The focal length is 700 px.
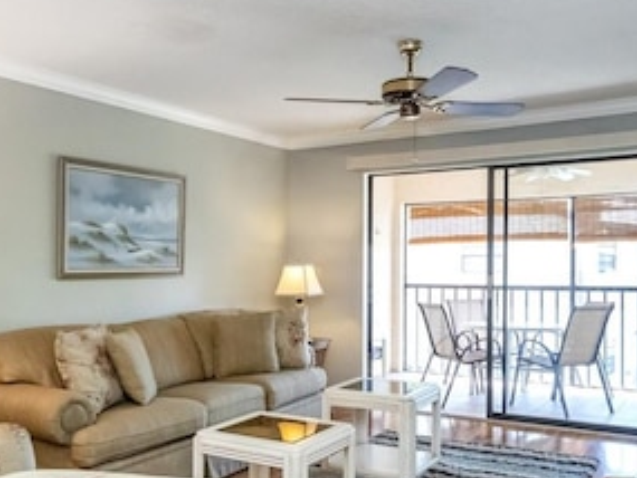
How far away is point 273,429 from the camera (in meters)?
3.18

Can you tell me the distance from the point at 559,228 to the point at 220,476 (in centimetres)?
380

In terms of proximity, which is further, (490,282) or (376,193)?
(376,193)

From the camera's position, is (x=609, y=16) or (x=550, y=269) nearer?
(x=609, y=16)

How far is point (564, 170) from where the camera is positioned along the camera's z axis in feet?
19.6

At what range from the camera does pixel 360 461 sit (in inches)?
157

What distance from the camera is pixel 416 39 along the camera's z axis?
3.52 metres

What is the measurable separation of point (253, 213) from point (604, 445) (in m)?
3.23

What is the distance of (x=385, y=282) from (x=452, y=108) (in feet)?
12.7

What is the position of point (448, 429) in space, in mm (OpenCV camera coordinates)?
(963, 1420, 5021)

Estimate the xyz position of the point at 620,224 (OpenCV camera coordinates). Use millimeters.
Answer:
(2476, -106, 5662)

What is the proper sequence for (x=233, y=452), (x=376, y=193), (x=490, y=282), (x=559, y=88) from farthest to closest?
(x=376, y=193) → (x=490, y=282) → (x=559, y=88) → (x=233, y=452)

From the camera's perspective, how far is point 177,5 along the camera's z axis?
319 centimetres

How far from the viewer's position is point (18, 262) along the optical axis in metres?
4.08

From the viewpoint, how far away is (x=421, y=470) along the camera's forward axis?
3844mm

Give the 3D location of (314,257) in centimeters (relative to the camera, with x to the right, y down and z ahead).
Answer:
(-3, 19, 615)

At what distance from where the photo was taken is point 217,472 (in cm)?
374

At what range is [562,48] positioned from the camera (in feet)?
12.0

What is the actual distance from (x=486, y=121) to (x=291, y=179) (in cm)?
182

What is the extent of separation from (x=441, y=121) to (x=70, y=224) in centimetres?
275

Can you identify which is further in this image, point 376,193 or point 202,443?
point 376,193

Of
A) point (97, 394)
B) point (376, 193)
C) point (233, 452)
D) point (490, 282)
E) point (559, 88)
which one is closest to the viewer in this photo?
point (233, 452)

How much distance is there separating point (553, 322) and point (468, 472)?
2.99 meters
